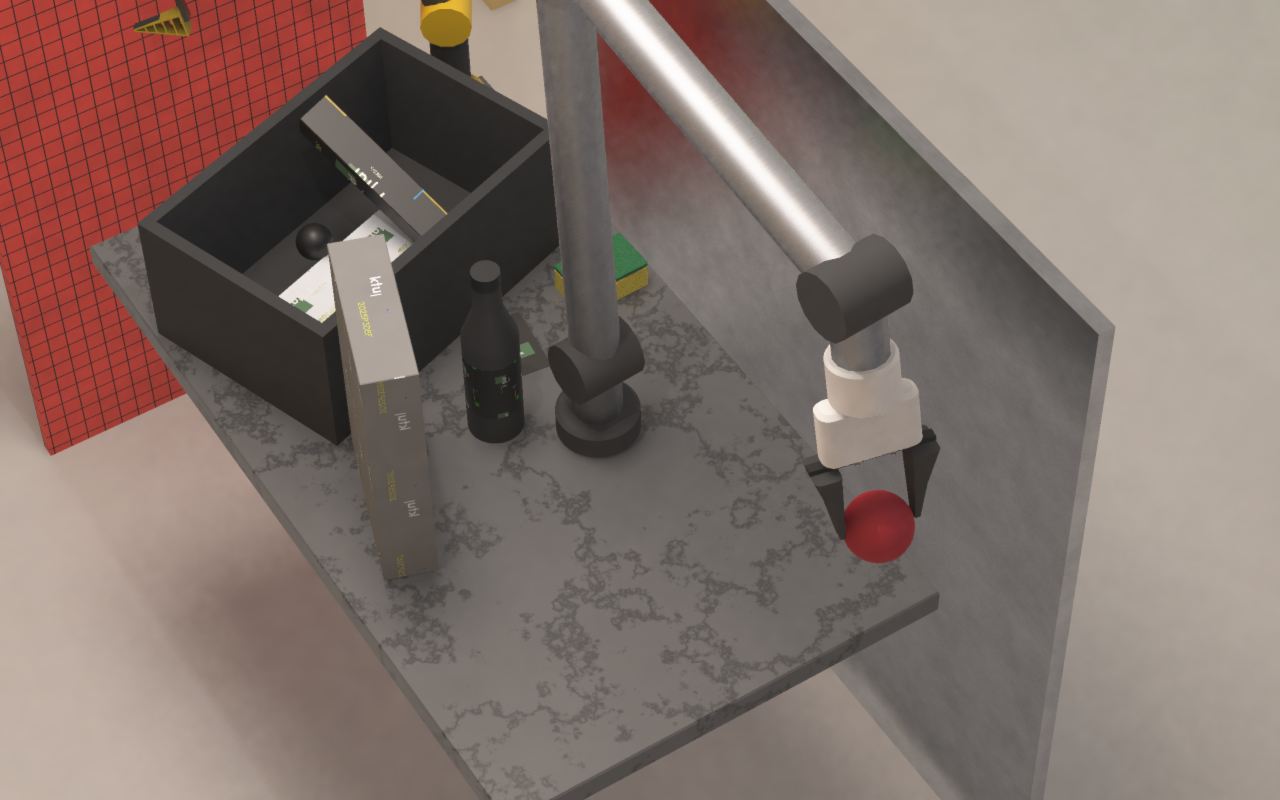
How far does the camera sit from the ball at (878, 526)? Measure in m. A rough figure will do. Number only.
2.8
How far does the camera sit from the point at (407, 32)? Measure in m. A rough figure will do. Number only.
4.7
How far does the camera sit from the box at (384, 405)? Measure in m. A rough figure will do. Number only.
2.9
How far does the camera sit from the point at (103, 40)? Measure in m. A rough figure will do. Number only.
3.7
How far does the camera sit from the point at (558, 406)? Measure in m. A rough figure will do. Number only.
3.2
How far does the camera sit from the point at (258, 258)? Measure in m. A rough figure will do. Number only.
3.4
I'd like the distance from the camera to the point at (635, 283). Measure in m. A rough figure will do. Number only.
3.4
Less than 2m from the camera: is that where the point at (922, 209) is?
No.
